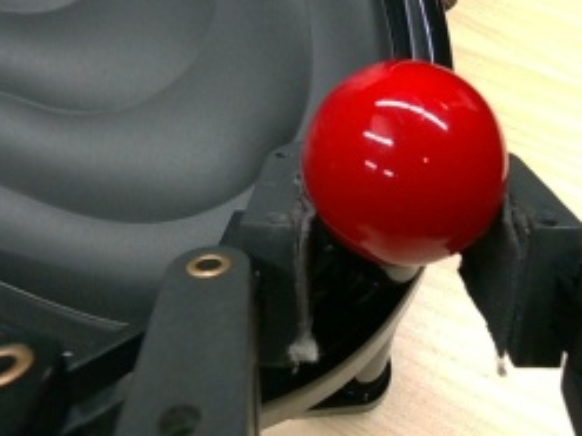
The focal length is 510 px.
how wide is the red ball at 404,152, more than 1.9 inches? No.
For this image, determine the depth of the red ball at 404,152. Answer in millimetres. 77
